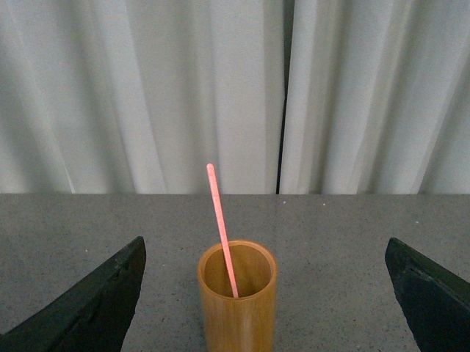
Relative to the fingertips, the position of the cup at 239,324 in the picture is lower.
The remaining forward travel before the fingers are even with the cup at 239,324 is 9.2 centimeters.
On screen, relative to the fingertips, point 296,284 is lower.
